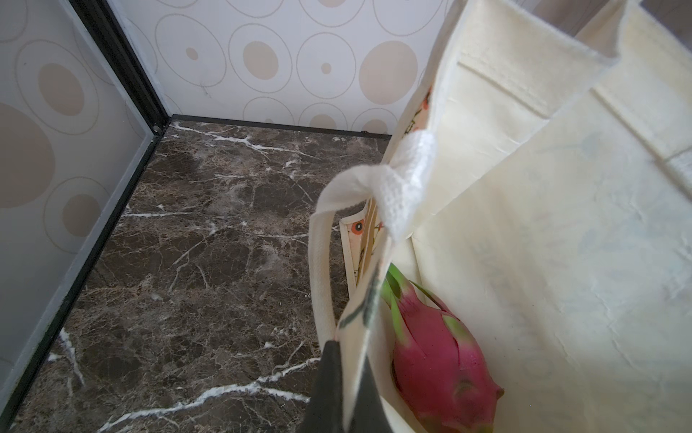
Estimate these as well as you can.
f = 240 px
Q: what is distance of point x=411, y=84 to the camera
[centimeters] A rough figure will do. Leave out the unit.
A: 45
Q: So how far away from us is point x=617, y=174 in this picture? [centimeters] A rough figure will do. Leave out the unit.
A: 14
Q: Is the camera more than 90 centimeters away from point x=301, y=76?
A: No
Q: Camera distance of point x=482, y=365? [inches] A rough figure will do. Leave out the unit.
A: 8
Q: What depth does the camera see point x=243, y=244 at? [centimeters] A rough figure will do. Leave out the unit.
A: 34
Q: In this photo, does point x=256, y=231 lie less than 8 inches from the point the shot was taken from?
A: No
